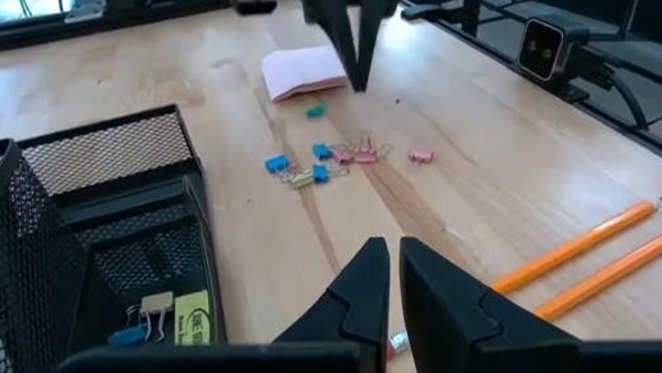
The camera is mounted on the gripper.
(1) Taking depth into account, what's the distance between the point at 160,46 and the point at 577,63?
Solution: About 0.47 m.
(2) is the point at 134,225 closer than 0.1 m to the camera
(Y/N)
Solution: N
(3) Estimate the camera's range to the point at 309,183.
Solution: 0.29 m, roughly.
